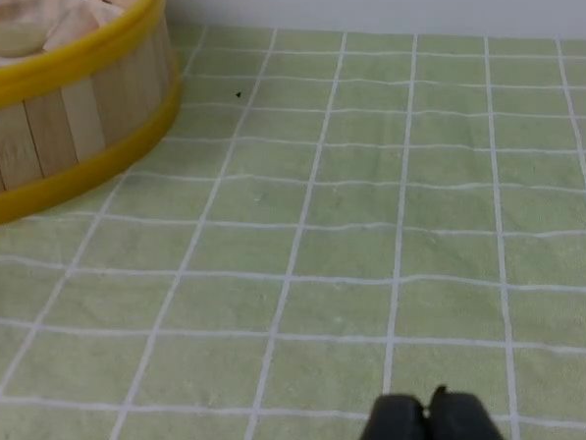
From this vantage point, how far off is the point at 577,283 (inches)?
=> around 14.5 in
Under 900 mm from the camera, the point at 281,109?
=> yes
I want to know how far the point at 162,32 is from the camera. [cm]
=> around 49.5 cm
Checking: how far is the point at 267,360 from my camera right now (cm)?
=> around 34.2 cm
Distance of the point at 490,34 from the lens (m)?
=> around 0.595 m
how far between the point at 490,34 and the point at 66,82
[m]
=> around 0.298 m
